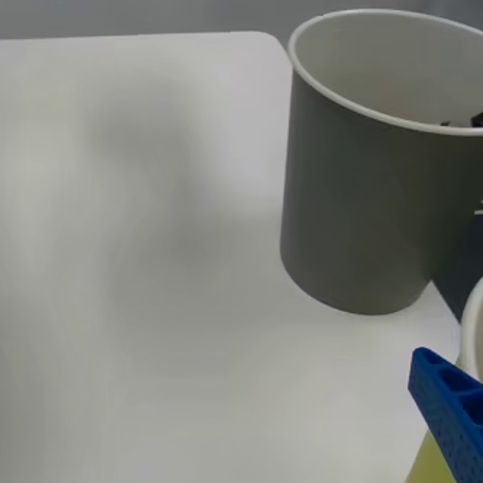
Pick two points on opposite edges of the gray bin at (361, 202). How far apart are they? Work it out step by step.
Actual span ~ 27.5 cm
Edges: (411, 304), (422, 14)
Span in the image = sqrt((422 - 411)**2 + (304 - 14)**2) = 290 px
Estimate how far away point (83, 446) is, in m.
0.44
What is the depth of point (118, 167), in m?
0.71
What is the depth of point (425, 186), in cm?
42.1
